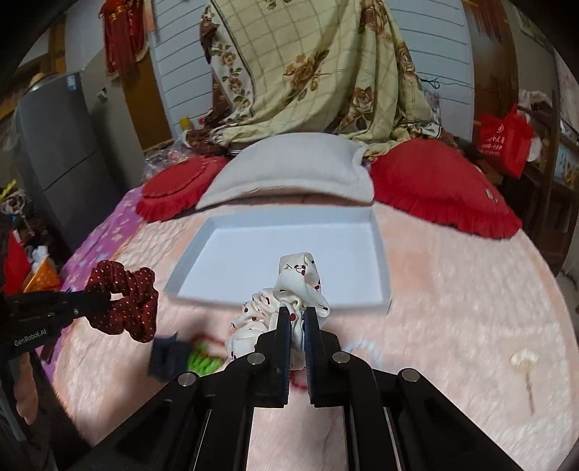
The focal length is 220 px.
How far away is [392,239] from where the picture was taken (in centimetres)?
35.7

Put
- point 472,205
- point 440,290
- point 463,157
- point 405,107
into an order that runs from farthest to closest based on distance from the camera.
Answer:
point 405,107
point 463,157
point 472,205
point 440,290

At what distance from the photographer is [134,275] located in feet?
0.60

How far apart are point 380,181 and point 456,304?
13.12 inches

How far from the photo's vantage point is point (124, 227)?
0.60 metres

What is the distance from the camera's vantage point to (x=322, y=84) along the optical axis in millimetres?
675

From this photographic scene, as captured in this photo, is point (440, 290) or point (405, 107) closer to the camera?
point (440, 290)

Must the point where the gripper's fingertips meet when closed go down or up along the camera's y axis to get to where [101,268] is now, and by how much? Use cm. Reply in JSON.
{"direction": "up", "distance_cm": 2.6}

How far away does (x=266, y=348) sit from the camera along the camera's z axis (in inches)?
3.48

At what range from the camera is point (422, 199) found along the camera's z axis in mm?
393

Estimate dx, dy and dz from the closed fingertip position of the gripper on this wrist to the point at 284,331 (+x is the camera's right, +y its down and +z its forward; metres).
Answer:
(-0.004, -0.002, -0.030)

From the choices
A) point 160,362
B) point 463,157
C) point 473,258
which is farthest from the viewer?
point 463,157

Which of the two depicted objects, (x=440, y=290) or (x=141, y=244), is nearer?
(x=440, y=290)

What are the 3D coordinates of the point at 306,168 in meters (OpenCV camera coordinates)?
(0.032, -0.184, 0.437)

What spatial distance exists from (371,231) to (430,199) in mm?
158

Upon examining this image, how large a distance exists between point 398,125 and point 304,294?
39.92 inches

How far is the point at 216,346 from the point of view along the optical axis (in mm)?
264

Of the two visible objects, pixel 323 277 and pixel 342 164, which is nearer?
pixel 323 277

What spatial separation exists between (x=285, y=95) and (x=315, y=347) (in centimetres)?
100.2

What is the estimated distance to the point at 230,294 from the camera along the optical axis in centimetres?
32.7

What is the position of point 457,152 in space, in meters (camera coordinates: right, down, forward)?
(0.437, -0.276, 0.417)

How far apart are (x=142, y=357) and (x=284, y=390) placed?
0.32 metres

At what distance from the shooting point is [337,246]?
1.204ft

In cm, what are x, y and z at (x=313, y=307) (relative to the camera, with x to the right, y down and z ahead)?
(1.2, 2.8, 12.0)

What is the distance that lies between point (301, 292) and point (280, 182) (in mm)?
364

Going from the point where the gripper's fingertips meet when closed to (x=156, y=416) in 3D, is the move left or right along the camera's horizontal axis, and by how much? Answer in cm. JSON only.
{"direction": "left", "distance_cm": 4.1}

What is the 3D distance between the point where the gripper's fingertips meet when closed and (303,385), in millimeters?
137
